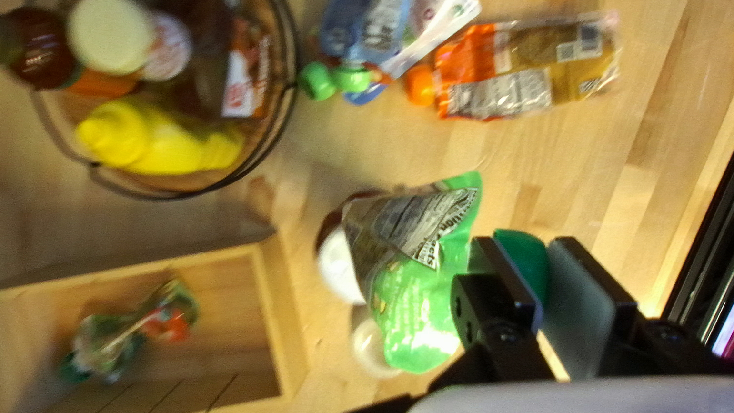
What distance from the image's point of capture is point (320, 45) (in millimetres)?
435

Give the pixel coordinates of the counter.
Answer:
[356,174]

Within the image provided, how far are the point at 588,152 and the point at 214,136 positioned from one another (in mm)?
302

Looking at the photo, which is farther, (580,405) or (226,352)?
(226,352)

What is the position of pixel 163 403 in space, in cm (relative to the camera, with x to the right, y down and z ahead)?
(-19.2, 18.5, 45.1)

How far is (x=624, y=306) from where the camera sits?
122 millimetres

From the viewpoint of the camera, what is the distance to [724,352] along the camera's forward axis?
431 mm

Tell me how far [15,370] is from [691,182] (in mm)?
616

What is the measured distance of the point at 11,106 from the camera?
49.4cm

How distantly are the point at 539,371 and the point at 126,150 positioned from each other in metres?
0.286

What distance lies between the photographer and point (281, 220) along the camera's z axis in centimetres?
47.4

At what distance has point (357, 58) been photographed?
410 mm

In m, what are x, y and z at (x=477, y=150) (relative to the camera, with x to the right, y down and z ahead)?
(0.094, -0.048, 0.441)

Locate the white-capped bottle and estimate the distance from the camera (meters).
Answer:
(339, 266), 0.318 meters

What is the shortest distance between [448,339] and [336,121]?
29.7 cm

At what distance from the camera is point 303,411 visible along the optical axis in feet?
1.648

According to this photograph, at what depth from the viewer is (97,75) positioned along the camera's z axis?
369 millimetres

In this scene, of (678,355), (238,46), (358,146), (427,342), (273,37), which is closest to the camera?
(678,355)

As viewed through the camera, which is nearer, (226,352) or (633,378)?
(633,378)
